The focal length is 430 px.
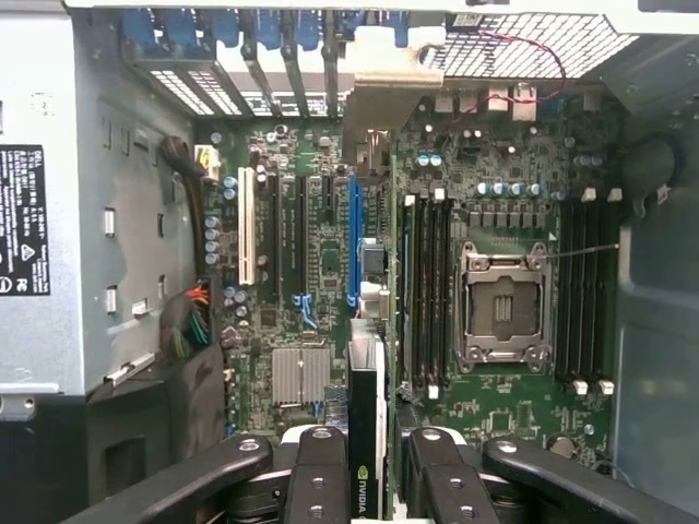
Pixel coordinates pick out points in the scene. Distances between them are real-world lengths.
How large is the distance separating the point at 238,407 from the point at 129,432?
13.5 cm

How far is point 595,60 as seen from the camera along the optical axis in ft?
0.857

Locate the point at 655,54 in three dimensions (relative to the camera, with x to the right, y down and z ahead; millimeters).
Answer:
(168, -116, 232)

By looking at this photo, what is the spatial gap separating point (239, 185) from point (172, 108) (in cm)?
6.6

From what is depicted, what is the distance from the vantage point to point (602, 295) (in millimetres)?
332

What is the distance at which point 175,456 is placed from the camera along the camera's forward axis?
0.232 m

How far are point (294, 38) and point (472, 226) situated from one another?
0.615 ft

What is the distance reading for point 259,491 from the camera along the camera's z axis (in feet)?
0.305

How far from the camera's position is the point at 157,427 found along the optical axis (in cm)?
21.8

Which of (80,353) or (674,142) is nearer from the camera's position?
(80,353)

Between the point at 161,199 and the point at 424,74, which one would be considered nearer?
the point at 424,74

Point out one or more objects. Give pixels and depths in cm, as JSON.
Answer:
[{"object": "gpu", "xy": [367, 437], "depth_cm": 11.9}, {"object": "empty CPU socket", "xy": [501, 307], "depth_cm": 33.4}]

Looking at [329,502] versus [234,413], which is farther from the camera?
[234,413]

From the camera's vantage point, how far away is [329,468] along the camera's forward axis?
0.089 m

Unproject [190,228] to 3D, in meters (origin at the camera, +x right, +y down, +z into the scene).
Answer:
(-0.117, -0.029, 0.319)

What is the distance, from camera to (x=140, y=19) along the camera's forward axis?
200mm

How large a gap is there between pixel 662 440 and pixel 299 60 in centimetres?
33.5

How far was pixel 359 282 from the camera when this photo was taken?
0.329m
